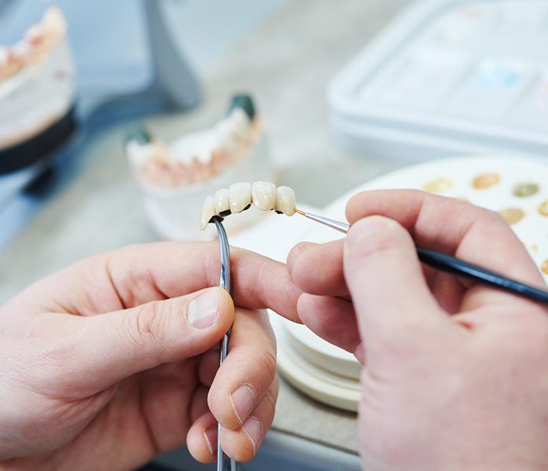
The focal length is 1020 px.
In this image, the depth of the row of false teeth at (246, 199) is roughly 13.4 in.
Pixel (135, 398) appears at a camera distance of 15.6 in.
Comparing pixel (402, 212) and pixel (15, 378), the smaller distance from the camera belongs to pixel (402, 212).
In this image, the depth of pixel (330, 385) is roughly 15.0 in.
In the real scene, pixel (402, 212) and the row of false teeth at (246, 199) are separated by 2.3 in, point to point.
The real-world distance between pixel (135, 398) and pixel (15, 378) is approximately 2.3 in.
